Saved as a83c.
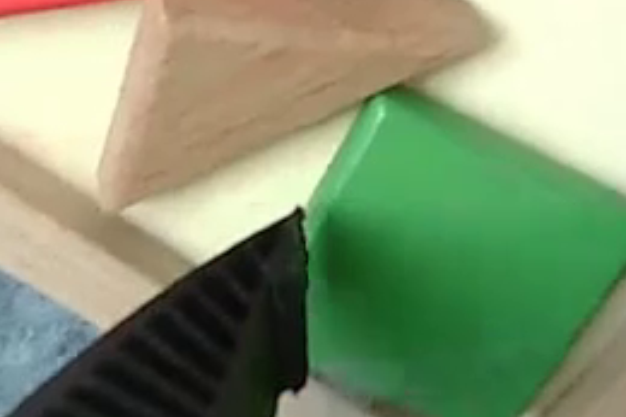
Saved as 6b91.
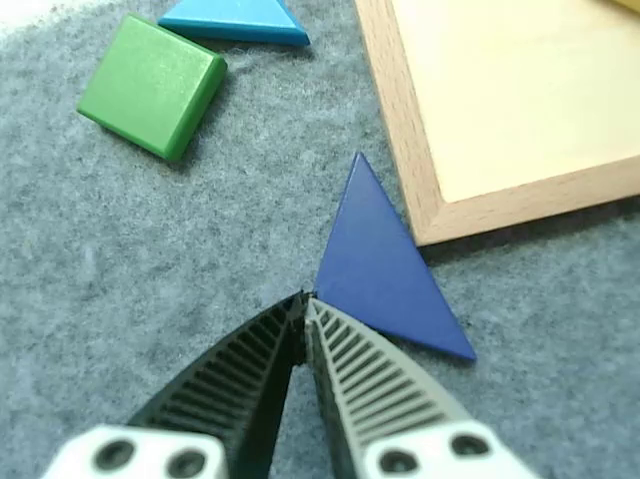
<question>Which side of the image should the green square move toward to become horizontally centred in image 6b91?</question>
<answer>right</answer>
